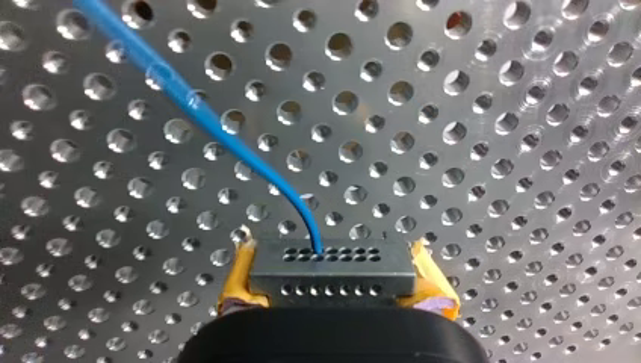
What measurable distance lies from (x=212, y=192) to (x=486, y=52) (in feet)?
0.371

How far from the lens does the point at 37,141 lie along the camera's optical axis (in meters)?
0.159

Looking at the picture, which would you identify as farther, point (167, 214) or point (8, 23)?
point (167, 214)

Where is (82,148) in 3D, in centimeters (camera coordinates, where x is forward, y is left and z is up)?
(16.2, 8.5, 1.6)

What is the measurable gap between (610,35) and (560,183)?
0.061 m

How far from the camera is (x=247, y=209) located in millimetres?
184

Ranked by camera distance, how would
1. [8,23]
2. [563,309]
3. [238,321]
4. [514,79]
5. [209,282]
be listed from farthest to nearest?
[563,309], [209,282], [514,79], [8,23], [238,321]

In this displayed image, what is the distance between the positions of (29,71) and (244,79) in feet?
0.222

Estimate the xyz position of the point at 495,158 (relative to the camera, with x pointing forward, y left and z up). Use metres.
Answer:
(0.183, -0.069, 0.014)

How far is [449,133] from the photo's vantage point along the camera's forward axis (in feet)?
0.586

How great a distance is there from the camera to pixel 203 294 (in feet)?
0.673

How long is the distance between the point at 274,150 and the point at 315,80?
0.030m

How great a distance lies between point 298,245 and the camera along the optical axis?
12.4 cm

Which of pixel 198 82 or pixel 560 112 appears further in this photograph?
pixel 560 112

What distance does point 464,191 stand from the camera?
0.190 meters

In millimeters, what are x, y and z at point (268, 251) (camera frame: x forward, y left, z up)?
(121, 14, -15)

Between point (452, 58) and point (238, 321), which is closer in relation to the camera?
point (238, 321)

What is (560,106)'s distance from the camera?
0.177m

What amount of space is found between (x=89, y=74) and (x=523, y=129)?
15.7 cm

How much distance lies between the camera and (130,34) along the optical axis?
0.142m

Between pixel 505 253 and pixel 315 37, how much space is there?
0.438ft

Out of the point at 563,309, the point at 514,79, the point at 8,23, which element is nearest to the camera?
the point at 8,23

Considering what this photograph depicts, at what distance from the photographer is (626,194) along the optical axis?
20.1cm
